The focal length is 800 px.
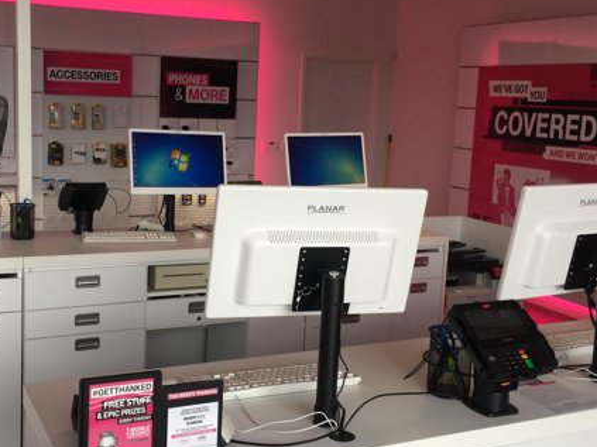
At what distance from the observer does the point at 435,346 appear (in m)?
2.40

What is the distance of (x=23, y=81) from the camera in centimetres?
420

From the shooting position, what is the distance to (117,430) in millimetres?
1699

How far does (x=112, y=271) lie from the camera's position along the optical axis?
387 cm

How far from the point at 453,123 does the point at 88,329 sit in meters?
4.95

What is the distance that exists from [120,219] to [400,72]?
11.5 ft

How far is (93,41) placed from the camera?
652 centimetres

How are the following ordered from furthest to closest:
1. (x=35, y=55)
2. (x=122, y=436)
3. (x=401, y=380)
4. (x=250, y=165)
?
(x=250, y=165)
(x=35, y=55)
(x=401, y=380)
(x=122, y=436)

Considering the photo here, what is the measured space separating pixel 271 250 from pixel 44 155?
4.88m

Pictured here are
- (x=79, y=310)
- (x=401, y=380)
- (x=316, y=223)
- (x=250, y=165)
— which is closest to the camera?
(x=316, y=223)

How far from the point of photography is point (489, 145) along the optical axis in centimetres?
718

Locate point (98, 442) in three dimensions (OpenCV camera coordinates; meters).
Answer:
(-0.42, 0.46, 1.68)

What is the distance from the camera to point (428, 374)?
2425 millimetres

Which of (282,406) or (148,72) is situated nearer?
(282,406)

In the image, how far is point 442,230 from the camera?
5567 millimetres

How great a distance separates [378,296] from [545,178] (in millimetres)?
4660

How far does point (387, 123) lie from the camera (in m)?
8.70

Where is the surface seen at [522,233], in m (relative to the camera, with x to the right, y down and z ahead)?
(0.70, 0.03, 2.52)

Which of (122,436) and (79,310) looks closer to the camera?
(122,436)

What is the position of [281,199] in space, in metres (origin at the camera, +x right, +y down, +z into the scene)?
(-0.04, -0.06, 2.07)

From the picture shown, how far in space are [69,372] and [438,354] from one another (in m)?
2.06

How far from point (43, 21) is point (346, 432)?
5247mm

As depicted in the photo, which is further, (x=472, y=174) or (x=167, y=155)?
(x=472, y=174)
